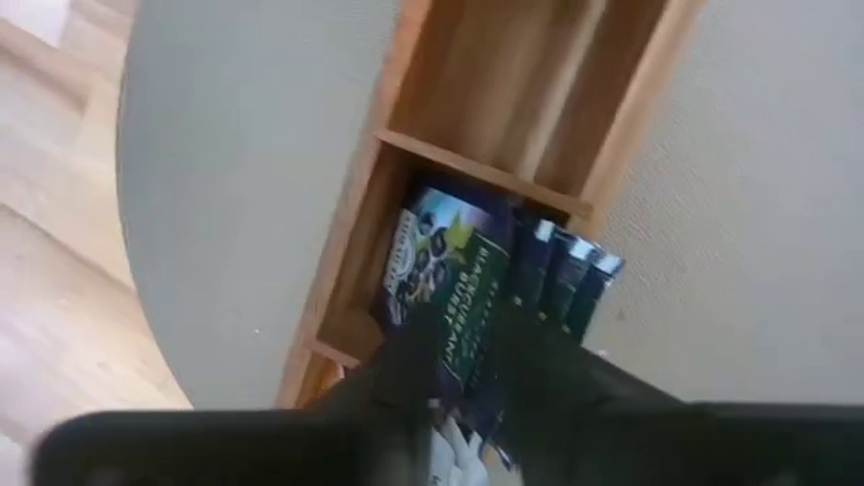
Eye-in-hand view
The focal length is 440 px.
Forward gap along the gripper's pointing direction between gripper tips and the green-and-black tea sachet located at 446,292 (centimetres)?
Estimated 3.1 centimetres.

